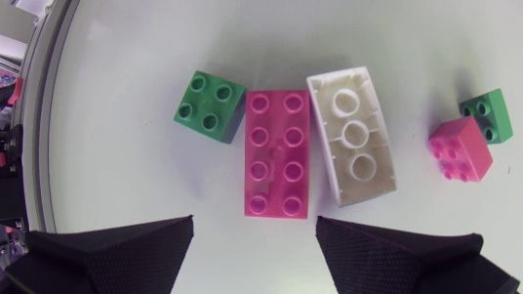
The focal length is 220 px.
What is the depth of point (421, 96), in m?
0.106
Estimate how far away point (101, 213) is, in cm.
15.0
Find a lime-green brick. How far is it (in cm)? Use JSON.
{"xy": [211, 108], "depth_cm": 11.2}
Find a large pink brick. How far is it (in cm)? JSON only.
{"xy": [276, 107], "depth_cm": 10.3}
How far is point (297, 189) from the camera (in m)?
0.102
